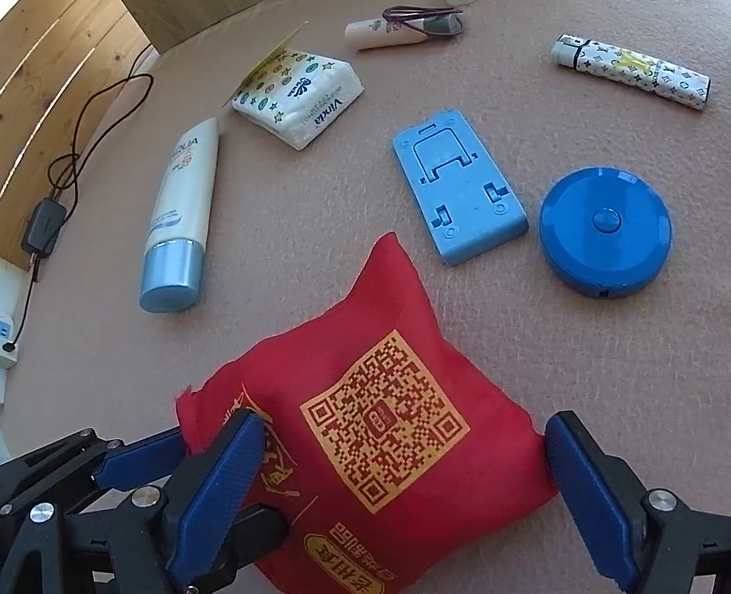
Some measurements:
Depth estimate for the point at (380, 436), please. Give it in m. about 0.105 m
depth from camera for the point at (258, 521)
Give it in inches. about 4.2 in
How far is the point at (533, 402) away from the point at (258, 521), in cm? about 9.8 cm
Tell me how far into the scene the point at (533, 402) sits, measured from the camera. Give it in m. about 0.127 m
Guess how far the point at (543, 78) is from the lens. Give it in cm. about 17.0 cm
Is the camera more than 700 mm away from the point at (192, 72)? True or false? false
